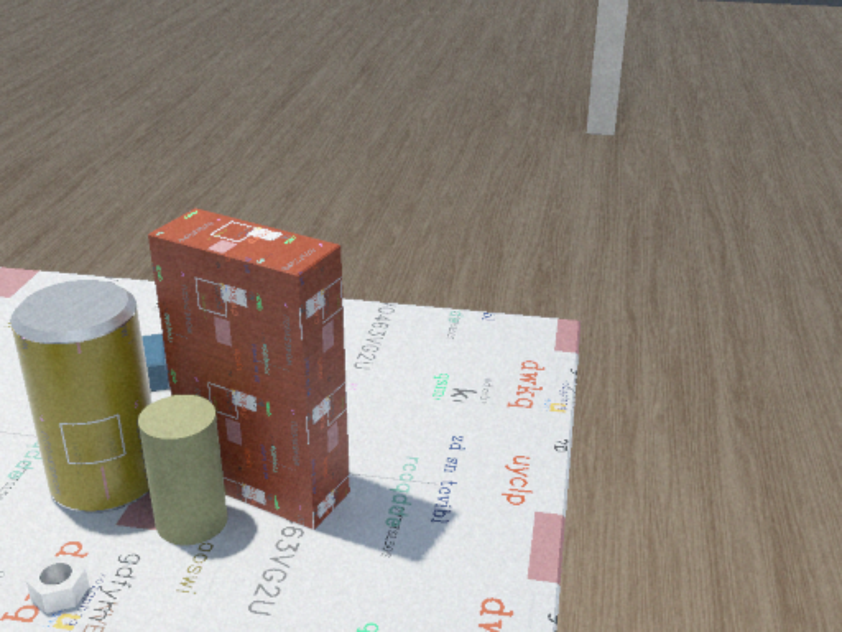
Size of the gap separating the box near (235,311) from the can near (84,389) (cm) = 1.3
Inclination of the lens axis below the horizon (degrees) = 30
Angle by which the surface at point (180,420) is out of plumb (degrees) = 90
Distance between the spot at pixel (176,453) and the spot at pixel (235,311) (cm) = 8.1
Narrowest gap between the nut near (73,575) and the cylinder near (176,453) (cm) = 4.7
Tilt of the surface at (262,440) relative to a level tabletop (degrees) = 90
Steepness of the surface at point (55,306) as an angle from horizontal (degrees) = 0
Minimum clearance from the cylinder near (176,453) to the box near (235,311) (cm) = 0.6
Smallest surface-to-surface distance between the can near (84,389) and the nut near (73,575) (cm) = 4.4
